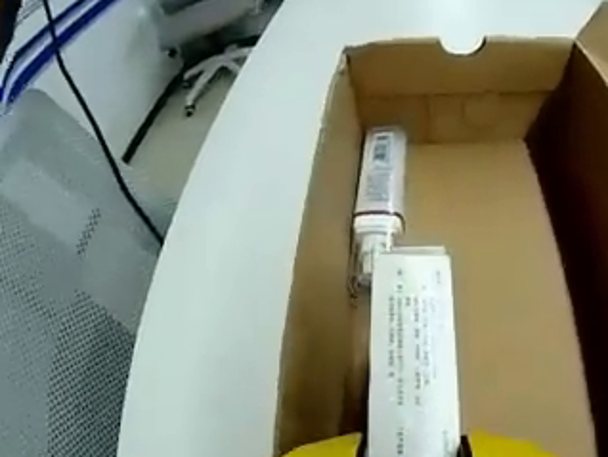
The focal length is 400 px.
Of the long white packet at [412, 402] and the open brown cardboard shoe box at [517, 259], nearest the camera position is the long white packet.
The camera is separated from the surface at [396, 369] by 11.1 cm.
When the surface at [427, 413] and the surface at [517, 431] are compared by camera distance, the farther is the surface at [517, 431].
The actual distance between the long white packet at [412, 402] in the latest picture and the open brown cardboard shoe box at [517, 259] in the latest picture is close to 14.4 cm.
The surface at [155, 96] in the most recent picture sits 207.8 cm from the camera.
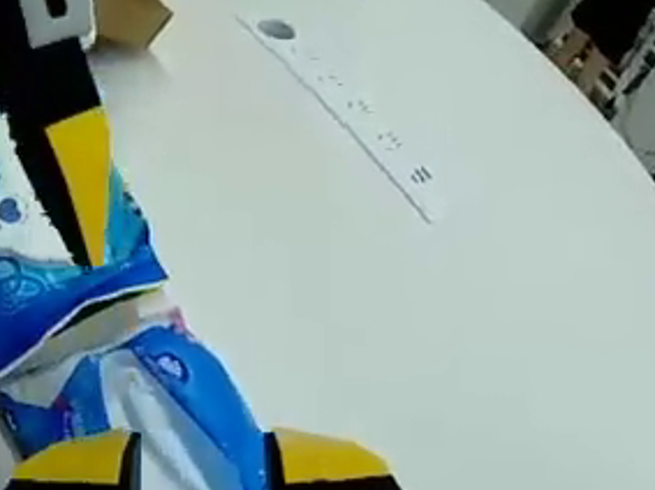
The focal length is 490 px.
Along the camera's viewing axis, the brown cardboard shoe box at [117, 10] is 29.9 cm out.
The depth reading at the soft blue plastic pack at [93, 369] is 17.8 cm.
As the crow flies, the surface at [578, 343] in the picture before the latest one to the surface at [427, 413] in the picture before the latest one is 12.7 cm.
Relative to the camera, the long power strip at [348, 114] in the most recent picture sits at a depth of 43.1 cm.
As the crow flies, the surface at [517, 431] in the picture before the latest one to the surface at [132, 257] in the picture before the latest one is 29.1 cm.
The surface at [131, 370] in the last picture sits 18.3 cm from the camera.
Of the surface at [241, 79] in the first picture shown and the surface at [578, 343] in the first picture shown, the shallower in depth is the surface at [578, 343] in the first picture shown.
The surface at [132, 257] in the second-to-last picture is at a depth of 30.4 cm.
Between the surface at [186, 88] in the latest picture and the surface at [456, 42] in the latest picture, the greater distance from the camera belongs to the surface at [456, 42] in the latest picture.
